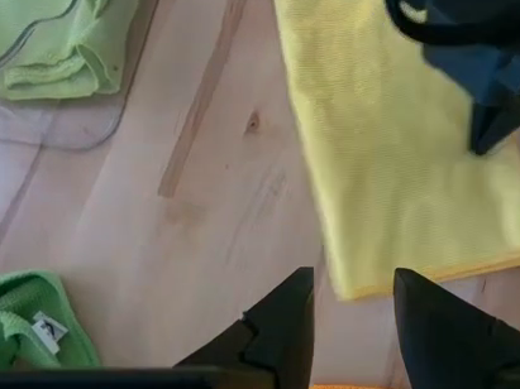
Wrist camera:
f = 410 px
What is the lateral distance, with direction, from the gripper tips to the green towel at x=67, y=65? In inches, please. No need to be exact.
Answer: 7 in to the left.
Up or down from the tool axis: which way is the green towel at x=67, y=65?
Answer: Up.
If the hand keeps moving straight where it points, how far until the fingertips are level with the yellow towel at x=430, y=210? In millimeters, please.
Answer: Approx. 160 mm.
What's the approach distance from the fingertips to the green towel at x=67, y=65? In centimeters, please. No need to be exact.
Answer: Approx. 20 cm.
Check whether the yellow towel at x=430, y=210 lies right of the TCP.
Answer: Yes.
